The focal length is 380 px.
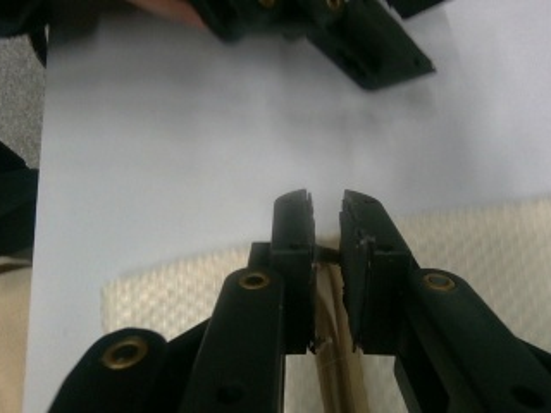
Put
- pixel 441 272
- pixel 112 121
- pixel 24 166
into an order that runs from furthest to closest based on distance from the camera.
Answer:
pixel 24 166
pixel 112 121
pixel 441 272

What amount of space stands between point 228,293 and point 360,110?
0.377 ft

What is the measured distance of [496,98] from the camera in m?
0.152

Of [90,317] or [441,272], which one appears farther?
[90,317]

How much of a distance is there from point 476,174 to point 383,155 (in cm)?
3.7

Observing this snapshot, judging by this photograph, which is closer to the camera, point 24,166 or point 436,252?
point 436,252

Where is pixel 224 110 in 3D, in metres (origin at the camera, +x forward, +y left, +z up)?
(0.163, 0.022, 0.041)

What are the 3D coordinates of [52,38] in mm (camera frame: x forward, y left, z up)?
(183, 108, 81)

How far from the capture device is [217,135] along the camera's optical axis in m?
0.160

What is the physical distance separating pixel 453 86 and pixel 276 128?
7.7 centimetres

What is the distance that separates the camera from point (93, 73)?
0.574 ft

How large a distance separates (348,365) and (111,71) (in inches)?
6.32

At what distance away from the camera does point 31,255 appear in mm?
271

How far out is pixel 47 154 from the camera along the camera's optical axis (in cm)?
16.5

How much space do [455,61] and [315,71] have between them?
0.199 feet

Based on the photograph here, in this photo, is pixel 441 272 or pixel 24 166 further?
pixel 24 166

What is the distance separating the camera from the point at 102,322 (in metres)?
0.142

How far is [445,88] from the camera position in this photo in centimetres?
15.6

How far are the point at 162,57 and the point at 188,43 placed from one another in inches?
0.53

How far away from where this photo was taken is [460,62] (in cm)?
15.9

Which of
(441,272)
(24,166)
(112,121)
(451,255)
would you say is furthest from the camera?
(24,166)

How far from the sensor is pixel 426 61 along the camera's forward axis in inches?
4.87

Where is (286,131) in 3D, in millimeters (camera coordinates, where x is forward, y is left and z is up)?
(157, -5, 31)
